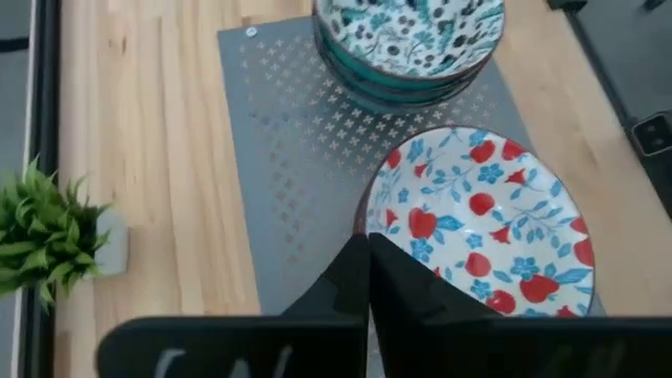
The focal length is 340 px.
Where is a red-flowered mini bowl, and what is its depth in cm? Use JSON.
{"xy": [473, 206], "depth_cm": 21.1}
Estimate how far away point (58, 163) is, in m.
0.413
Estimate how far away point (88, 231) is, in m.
0.307
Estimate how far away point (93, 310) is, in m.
0.363
